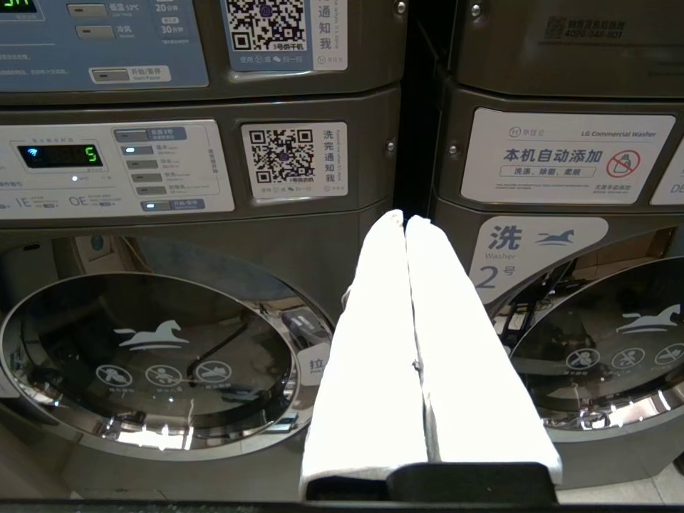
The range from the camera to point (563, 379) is 77.5 centimeters.
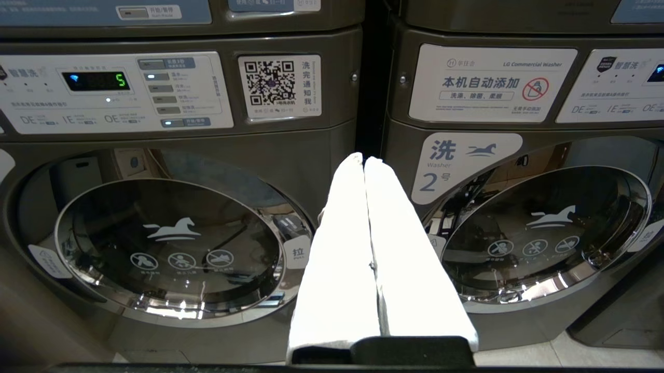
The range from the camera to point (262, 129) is 48.4 centimeters.
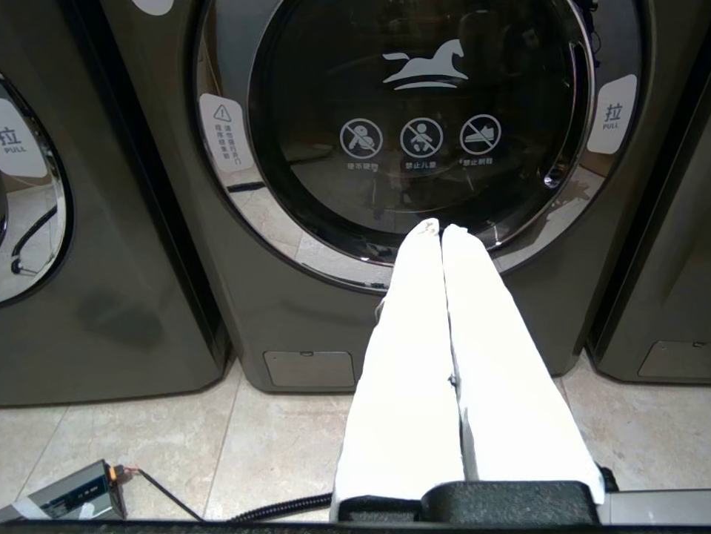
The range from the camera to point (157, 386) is 98.1 centimeters.
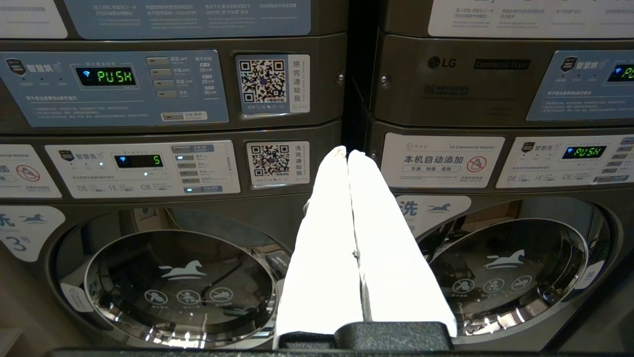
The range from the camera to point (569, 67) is 45.8 centimeters.
